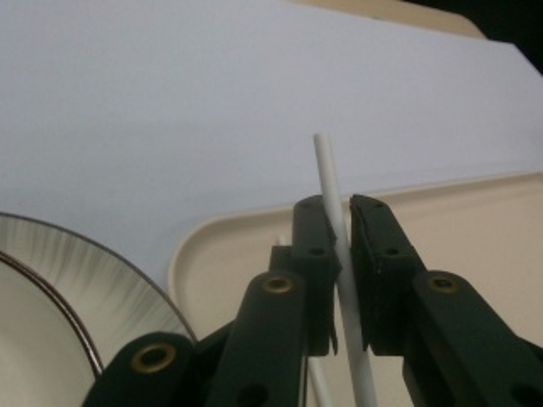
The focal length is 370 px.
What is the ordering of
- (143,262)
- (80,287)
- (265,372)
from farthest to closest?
(143,262)
(80,287)
(265,372)

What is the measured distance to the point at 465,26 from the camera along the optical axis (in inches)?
23.06

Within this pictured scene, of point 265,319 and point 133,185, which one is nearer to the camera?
point 265,319

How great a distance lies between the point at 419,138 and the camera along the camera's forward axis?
12.40 inches

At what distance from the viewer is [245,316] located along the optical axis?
6.4cm

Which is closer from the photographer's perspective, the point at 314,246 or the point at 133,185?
the point at 314,246

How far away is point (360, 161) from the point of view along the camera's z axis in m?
0.27

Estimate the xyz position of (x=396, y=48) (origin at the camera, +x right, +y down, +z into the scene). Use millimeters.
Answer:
(139, -173, 397)

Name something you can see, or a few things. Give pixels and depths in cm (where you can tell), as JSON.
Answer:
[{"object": "plate", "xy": [44, 255], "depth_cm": 14.6}, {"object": "white chopstick", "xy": [328, 170]}]

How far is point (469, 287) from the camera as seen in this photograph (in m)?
0.07

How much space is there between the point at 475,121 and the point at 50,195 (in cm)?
37.9

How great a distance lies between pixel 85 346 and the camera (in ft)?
0.29

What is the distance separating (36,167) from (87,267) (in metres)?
0.07

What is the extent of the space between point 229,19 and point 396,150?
0.18m

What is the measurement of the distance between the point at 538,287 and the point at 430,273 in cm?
25.2

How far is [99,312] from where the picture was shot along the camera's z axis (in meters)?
0.15

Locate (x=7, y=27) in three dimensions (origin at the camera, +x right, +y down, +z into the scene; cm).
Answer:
(-15.7, -10.5, 23.3)

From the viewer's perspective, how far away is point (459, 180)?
11.07 inches
